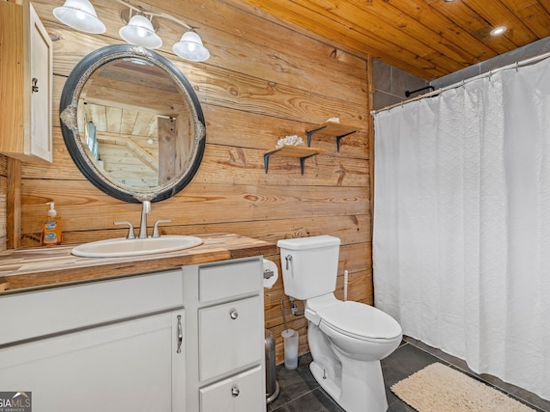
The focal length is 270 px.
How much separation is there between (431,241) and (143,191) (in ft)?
6.13

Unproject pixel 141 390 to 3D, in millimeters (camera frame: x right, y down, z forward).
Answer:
(-433, 600, 871)

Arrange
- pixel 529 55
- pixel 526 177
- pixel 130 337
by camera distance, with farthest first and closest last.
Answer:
pixel 529 55, pixel 526 177, pixel 130 337

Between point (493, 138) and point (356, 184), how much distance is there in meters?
0.92

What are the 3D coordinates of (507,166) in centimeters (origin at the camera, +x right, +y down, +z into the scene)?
(134, -23, 150)

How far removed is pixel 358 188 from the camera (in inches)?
86.6

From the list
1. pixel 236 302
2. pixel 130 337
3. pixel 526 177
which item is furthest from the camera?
pixel 526 177

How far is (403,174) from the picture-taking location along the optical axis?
2.02m

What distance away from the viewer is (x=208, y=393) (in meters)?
0.99

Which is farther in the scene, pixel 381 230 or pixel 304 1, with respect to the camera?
pixel 381 230

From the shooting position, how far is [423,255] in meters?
1.91

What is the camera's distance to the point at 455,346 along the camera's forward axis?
1.74m

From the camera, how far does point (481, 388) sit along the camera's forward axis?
1494 mm

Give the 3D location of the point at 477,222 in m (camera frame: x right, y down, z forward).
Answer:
(1.26, 0.10, 1.62)

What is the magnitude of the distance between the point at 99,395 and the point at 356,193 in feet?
6.40

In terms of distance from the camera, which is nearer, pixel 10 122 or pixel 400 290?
pixel 10 122

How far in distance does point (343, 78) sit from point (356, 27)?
1.14ft

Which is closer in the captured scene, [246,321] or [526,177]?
[246,321]

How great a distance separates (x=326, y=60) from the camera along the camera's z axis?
2.01 meters

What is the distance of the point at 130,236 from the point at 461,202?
6.36 feet

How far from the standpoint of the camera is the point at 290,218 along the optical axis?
1828 millimetres

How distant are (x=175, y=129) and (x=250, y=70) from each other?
63 cm

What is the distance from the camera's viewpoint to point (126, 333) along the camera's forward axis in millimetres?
840
